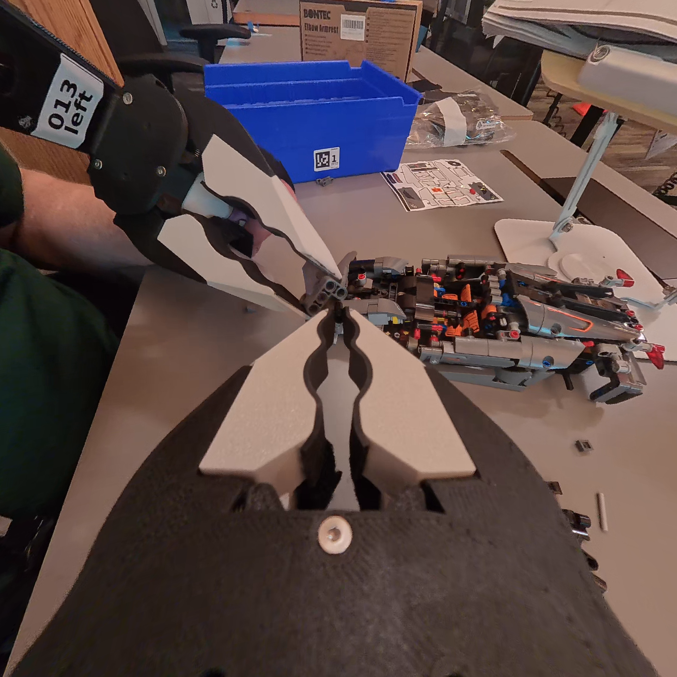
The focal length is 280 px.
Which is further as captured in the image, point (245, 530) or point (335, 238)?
point (335, 238)

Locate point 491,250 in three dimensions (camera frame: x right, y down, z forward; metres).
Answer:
(0.196, -0.113, 0.365)

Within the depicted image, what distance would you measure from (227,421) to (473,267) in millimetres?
274

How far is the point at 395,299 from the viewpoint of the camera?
0.260 metres

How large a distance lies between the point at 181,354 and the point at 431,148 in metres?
0.572

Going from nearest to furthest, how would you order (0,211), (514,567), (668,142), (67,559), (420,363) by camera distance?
(514,567) < (420,363) < (67,559) < (0,211) < (668,142)

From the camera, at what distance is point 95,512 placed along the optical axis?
18.5cm

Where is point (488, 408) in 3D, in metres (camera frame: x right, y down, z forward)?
(0.125, 0.059, 0.237)

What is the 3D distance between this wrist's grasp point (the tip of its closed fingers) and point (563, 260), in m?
0.334

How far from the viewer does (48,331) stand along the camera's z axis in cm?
20.8

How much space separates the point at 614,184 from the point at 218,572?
72.6 cm

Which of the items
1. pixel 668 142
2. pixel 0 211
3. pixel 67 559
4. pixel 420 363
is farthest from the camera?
pixel 668 142

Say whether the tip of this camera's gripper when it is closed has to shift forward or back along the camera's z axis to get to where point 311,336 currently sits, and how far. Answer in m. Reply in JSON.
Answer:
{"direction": "back", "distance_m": 0.044}

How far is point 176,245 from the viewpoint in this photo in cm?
16.8

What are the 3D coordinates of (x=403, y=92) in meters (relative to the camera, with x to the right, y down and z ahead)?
(0.099, -0.371, 0.428)

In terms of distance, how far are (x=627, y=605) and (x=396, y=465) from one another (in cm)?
22.6

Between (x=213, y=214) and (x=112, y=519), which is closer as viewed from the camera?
(x=112, y=519)

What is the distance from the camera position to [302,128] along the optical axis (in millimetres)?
382

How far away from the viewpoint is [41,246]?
0.967ft

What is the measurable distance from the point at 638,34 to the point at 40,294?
0.506m

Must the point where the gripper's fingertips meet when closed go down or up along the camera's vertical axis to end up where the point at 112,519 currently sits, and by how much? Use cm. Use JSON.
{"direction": "down", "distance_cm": 5.0}

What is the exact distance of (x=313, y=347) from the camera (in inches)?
4.04

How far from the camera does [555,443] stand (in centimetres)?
22.2

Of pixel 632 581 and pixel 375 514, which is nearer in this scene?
pixel 375 514

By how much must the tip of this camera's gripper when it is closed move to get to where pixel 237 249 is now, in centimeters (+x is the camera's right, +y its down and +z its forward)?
(-7.2, -4.8, 4.7)

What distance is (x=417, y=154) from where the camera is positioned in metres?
0.526

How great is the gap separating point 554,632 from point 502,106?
96.9 centimetres
